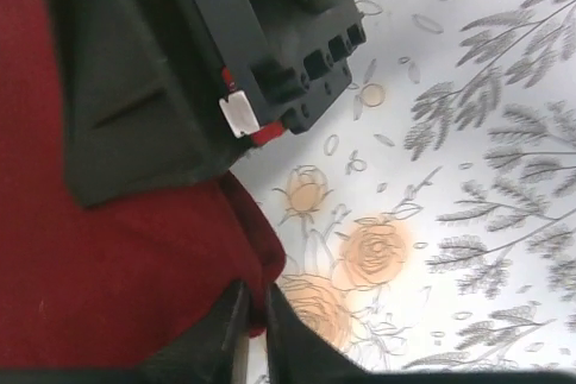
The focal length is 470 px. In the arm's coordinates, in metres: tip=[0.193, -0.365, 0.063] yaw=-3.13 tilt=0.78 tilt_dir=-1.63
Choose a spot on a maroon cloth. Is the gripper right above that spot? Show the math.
Maroon cloth: at (7, 276)
Where the gripper would land: (254, 292)
Error right in the image ≈ -0.083 m
Error up in the image ≈ 0.003 m
Image right, in the arm's axes = (cos(yaw), sin(yaw)) = (cos(-3.13), sin(-3.13)) = (-1.000, -0.012)
Image up, in the arm's axes = (-sin(yaw), cos(yaw)) = (0.012, -1.000)
Move = error right * image right + error up * image up = -0.083 * (-1.000, -0.012) + 0.003 * (0.012, -1.000) = (0.083, -0.002) m
Target = tip + move = (0.193, -0.365) + (0.083, -0.002) = (0.276, -0.367) m
Length of the move = sqrt(0.083^2 + (-0.002)^2) = 0.083 m
Lined up (within 0.02 m)? 0.083 >= 0.02, so no
